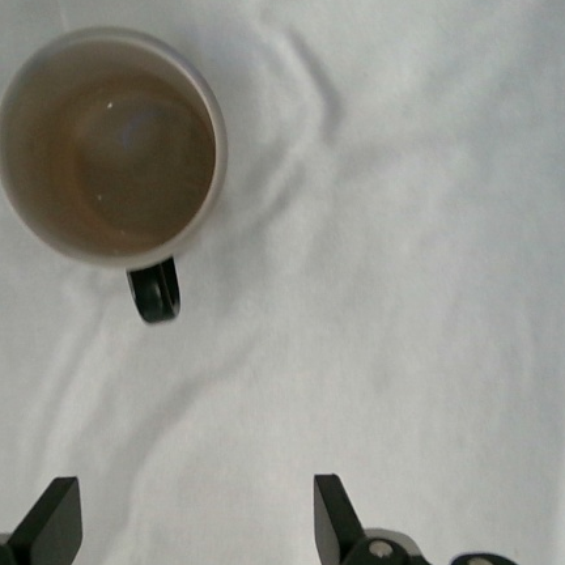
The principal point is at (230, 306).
> What is the camera-relative position of the cup, in m, with the axes x right, y down, z forward?
(-0.065, -0.089, 0.278)
> Determine the vector, in m, from the camera's origin to the small black handle, with components along x right, y down, z forward.
(-0.037, -0.006, 0.250)
